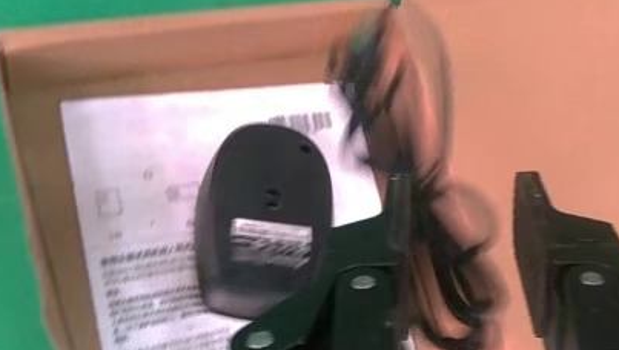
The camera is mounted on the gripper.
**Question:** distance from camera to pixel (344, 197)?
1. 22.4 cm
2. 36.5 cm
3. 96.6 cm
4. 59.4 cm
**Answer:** 2

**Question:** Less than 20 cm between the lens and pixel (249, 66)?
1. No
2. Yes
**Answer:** 1

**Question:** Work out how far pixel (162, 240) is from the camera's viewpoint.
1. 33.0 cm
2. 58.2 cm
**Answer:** 1

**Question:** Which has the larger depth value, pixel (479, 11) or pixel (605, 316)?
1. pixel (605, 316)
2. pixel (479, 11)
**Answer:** 2

